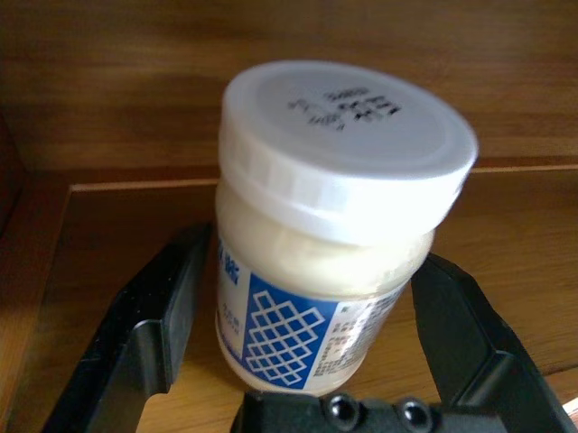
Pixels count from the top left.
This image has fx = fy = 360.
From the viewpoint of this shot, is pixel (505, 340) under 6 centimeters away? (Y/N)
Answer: N.
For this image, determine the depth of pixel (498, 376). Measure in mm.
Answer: 72 millimeters.
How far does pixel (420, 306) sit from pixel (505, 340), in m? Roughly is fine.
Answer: 0.03 meters.
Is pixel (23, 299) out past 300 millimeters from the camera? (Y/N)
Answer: N.
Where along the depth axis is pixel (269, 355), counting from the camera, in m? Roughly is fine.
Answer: 0.10 meters.
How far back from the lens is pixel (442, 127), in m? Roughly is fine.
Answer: 0.08 meters.
